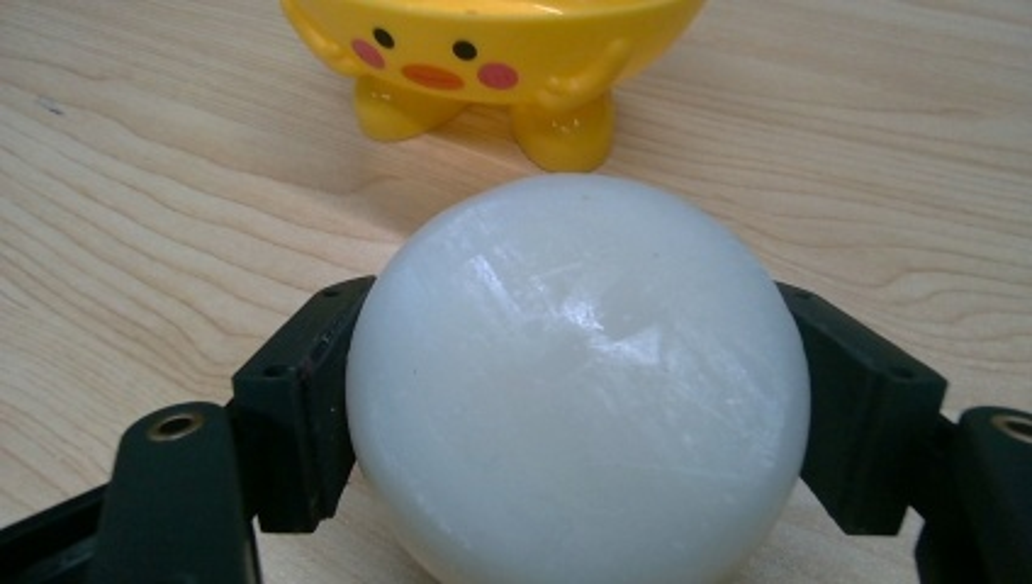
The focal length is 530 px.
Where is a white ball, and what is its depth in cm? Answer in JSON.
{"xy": [578, 383], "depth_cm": 6.8}
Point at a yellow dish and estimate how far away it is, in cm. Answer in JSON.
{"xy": [439, 54], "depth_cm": 12.7}
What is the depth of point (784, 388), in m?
0.071
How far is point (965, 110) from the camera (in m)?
0.170
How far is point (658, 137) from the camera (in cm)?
17.1
